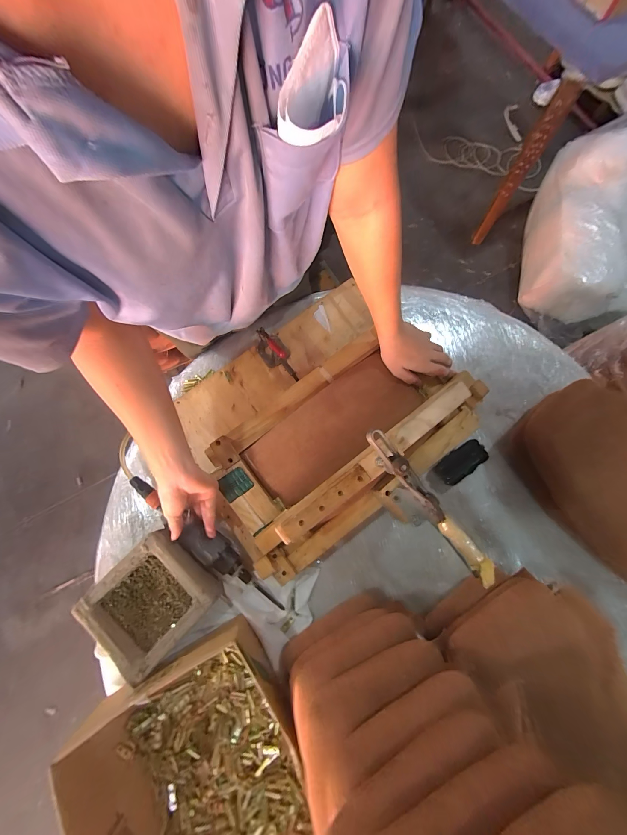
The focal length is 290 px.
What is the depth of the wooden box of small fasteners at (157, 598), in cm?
50.2
